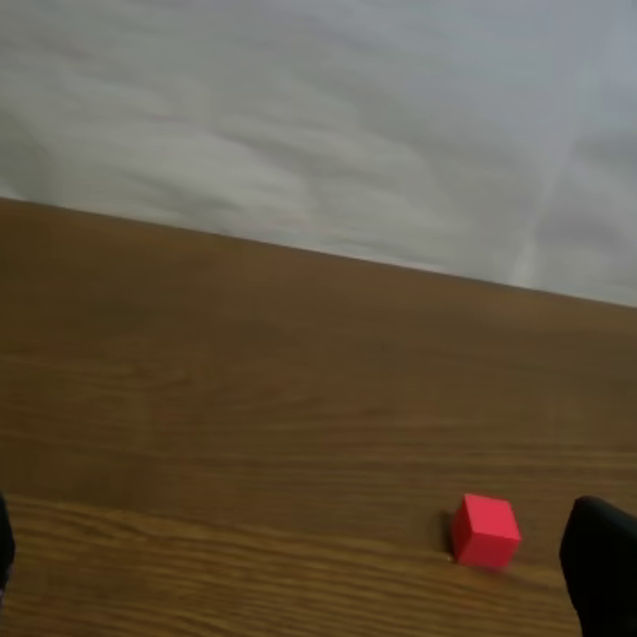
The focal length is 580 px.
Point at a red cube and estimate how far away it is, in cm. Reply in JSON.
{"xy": [487, 533], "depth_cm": 29.9}
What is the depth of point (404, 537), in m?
0.319
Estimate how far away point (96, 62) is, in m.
0.559
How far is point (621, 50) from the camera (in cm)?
53.0
